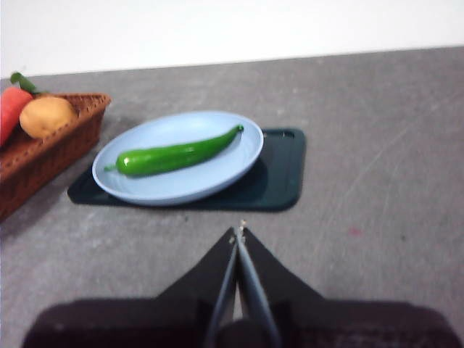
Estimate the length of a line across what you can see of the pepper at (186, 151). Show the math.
Physical size ≈ 15.2 cm
Edges: (106, 170), (231, 141)
Apparent size = sqrt((231 - 106)^2 + (170 - 141)^2) = 128 px
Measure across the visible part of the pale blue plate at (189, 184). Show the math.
Physical size ≈ 19.1 cm
Edges: (95, 179), (263, 137)
Apparent size = sqrt((263 - 95)^2 + (179 - 137)^2) = 173 px
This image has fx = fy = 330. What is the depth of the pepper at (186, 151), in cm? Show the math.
Distance from the camera = focal length * physical size / apparent size = 330 * 15.2 / 128 = 39.2 cm
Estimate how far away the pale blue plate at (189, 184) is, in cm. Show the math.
Distance from the camera = focal length * physical size / apparent size = 330 * 19.1 / 173 = 36.4 cm
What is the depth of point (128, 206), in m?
0.357
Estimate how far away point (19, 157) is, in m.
0.351
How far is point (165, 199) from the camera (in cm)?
32.1
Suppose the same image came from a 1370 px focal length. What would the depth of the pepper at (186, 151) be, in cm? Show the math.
Distance from the camera = focal length * physical size / apparent size = 1370 * 15.2 / 128 = 162.7 cm
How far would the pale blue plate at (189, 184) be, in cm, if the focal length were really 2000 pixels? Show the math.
Distance from the camera = focal length * physical size / apparent size = 2000 * 19.1 / 173 = 220.8 cm
